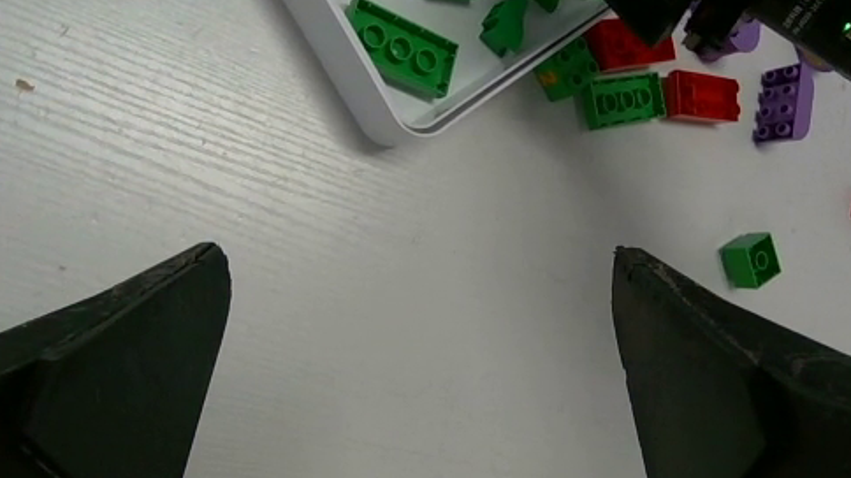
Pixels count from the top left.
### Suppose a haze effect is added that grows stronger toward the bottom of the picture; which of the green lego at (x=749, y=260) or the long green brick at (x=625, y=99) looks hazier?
The green lego

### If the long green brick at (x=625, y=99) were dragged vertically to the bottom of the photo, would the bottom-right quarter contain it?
Yes

